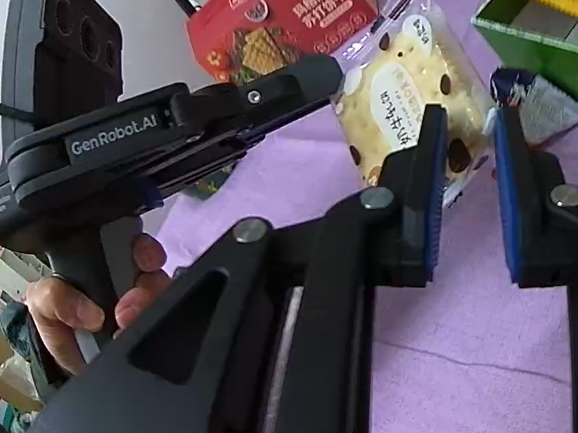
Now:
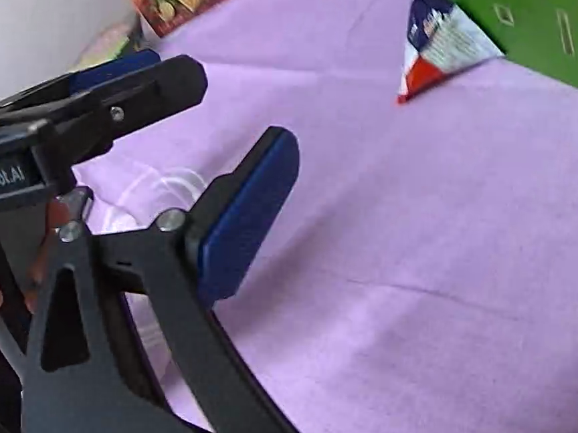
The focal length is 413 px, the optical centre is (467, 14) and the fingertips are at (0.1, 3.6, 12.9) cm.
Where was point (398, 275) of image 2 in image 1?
[502, 357]
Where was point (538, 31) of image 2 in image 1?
out of view
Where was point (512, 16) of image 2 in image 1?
out of view
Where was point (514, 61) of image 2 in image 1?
out of view
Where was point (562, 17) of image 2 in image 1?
out of view
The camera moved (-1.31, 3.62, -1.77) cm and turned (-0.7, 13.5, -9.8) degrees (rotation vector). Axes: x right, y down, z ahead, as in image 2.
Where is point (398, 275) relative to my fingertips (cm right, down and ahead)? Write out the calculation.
Same point in image 1: (502, 357)
Lens distortion: too large to triangulate
Depth by eye ≈ 15.5 cm
Right of the camera ≈ -3.1 cm
Down from the camera ≈ 11.6 cm
From the fingertips = (right, down, depth) - fingertips = (-3.1, 11.6, 15.5) - (0.1, 3.6, 12.9) = (-3.2, 8.0, 2.6) cm
If I closed now, would that point be between the fingertips? no
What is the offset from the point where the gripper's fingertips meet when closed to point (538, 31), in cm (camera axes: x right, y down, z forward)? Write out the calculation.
Same point in image 1: out of view, so can't triangulate
Depth by eye ≈ 20.1 cm
Right of the camera = (x - centre x) × depth / focal length = (538 - 467) × 20.1 / 413 = 3.5 cm
Down from the camera = (y - centre y) × depth / focal length = (31 - 14) × 20.1 / 413 = 0.8 cm
From the fingertips = (right, down, depth) - fingertips = (3.5, 0.8, 20.1) - (0.1, 3.6, 12.9) = (3.4, -2.8, 7.2) cm
If I closed now, would that point be between the fingertips? no
